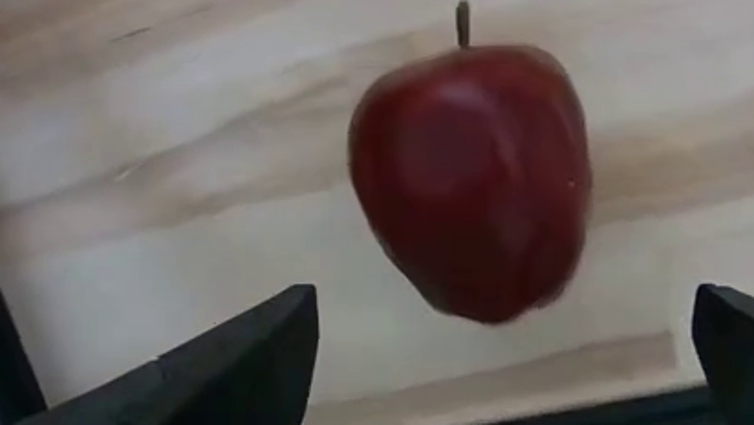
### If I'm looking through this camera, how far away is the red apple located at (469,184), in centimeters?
13.9 centimetres

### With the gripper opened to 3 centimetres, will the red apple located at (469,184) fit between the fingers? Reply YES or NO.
NO

